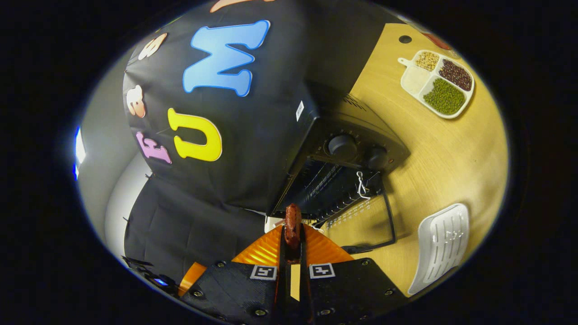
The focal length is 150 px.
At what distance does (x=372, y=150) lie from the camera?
0.579ft

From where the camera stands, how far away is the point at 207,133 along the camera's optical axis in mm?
550

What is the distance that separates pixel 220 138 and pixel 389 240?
67.2 centimetres

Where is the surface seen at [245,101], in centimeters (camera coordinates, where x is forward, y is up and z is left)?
(43.5, 24.8, 15.2)

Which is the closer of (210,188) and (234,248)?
(210,188)

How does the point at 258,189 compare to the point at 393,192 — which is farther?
the point at 258,189

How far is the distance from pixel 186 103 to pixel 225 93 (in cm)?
19.8

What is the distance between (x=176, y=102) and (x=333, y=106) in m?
0.617

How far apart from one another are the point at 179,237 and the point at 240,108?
54.80 inches

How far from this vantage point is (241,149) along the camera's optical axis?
0.613 metres

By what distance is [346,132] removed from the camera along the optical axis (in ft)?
0.530

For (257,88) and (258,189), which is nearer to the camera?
(257,88)

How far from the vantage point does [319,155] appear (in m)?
0.194

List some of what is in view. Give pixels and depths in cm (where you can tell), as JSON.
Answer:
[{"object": "reddish sausage", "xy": [292, 223], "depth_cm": 10.7}, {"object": "open oven", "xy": [348, 144], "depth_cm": 16.1}, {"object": "white slatted plate", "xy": [440, 246]}]

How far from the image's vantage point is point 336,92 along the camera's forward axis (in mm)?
274

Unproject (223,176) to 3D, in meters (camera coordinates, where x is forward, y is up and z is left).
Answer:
(0.742, -0.070, 0.369)

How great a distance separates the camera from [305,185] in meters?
0.505

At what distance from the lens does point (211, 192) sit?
0.818 metres
